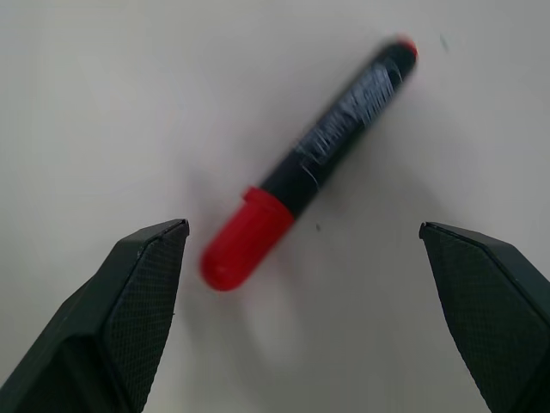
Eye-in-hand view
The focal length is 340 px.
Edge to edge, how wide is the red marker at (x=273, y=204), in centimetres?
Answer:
About 1.6 cm
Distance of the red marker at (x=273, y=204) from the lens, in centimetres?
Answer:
About 11.1 cm
